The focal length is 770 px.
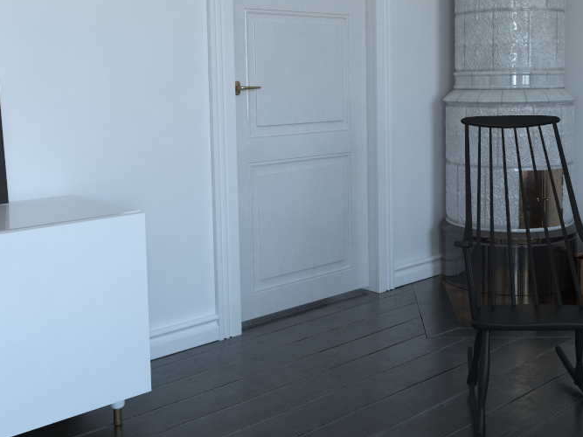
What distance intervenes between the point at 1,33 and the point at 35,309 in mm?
1034

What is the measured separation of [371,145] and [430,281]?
0.88m

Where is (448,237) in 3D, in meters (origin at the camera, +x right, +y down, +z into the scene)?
(0.88, 0.10, 4.29)

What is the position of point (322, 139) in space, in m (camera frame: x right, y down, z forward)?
(0.16, -0.40, 3.90)

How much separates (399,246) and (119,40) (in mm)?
1997

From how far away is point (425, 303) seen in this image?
3.99 m

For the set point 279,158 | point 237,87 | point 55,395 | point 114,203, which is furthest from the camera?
point 279,158

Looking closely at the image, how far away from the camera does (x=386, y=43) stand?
401 cm

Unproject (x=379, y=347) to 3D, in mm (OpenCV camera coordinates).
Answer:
(384, 554, 3383)

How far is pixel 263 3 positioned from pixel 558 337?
203 cm

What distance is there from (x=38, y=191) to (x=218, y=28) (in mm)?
1029

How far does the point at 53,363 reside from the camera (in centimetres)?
246

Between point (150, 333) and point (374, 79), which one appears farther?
point (374, 79)

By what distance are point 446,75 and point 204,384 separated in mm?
2345

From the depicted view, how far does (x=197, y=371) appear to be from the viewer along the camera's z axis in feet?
10.5

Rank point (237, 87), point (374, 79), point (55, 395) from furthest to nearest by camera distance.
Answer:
point (374, 79), point (237, 87), point (55, 395)

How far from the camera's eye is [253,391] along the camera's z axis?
297cm

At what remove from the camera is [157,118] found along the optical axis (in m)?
3.21

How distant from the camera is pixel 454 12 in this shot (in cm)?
438

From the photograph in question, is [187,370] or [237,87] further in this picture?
[237,87]

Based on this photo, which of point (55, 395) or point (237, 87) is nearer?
point (55, 395)

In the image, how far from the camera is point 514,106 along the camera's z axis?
392 centimetres

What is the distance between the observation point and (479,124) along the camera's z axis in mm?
3021
